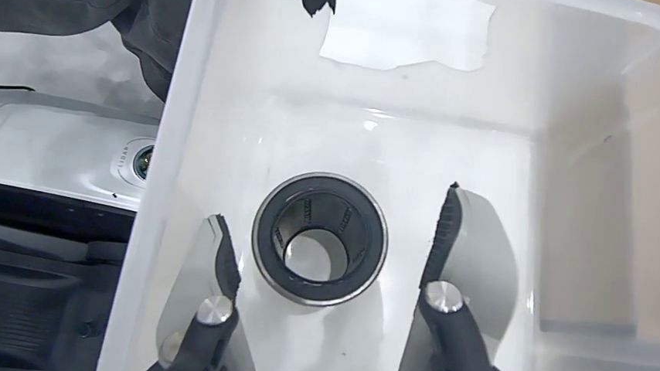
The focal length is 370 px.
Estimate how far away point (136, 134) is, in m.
0.466
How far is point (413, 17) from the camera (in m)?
0.159
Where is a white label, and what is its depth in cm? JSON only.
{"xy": [411, 28], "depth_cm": 16.5}
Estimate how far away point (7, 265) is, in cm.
46.4
